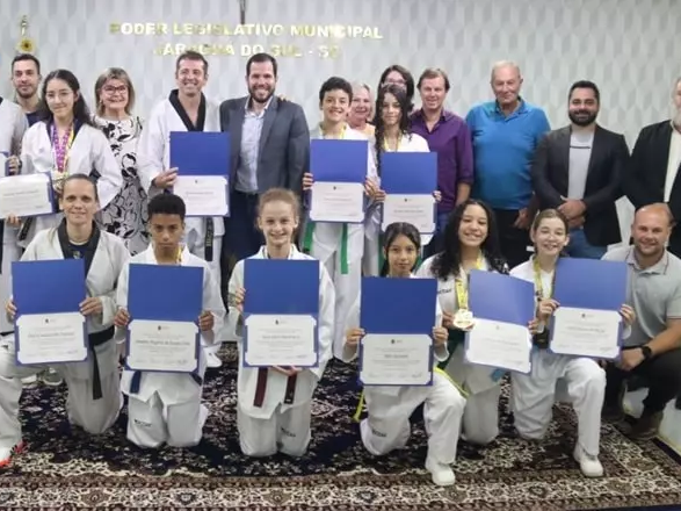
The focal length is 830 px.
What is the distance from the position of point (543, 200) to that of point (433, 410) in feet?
5.32

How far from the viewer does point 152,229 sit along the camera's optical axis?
10.4 feet

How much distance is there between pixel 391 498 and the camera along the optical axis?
2928 millimetres

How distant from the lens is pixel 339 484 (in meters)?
3.02

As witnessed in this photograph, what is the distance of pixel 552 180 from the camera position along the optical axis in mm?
4310

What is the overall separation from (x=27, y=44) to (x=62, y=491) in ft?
14.9

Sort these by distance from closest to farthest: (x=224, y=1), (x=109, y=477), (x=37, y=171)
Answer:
(x=109, y=477) → (x=37, y=171) → (x=224, y=1)

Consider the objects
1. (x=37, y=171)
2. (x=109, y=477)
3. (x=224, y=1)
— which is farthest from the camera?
(x=224, y=1)

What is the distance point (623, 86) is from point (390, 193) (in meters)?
4.14

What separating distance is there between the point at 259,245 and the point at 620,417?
6.37 feet

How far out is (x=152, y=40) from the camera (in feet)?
21.7

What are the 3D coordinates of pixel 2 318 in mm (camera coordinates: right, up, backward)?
(-1677, -315, -4020)

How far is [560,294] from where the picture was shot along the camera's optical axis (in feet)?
10.8

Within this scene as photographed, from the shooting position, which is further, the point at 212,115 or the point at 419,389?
the point at 212,115

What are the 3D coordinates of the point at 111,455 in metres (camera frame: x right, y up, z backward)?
(-0.89, -0.78, -3.16)

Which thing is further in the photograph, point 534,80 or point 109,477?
point 534,80

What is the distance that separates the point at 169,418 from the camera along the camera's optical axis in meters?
3.21

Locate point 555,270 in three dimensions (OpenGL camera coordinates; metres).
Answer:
(0.85, -0.06, -3.36)

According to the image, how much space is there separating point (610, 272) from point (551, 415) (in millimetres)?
704

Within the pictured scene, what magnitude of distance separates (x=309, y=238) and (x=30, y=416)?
60.9 inches

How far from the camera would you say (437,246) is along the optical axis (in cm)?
445

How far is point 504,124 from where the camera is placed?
4464 mm

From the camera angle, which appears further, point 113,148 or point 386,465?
point 113,148
